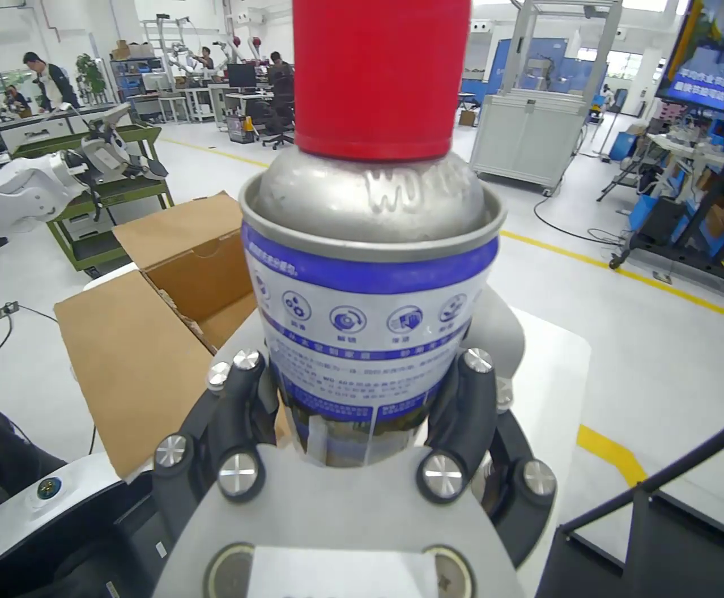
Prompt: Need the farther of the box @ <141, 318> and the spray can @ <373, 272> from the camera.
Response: I think the box.

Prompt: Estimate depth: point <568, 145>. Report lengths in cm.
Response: I'd say 265.4 centimetres.

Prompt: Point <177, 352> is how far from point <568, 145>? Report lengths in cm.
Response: I get 370.4 centimetres.

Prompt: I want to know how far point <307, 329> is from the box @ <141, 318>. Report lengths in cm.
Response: Around 37.8 centimetres.

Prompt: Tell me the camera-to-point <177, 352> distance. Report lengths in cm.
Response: 29.4 centimetres or so.

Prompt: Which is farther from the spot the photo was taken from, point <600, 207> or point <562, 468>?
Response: Point <600, 207>, I'd say.

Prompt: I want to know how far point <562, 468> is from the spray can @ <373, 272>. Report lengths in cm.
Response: Best guess: 47.8 centimetres.

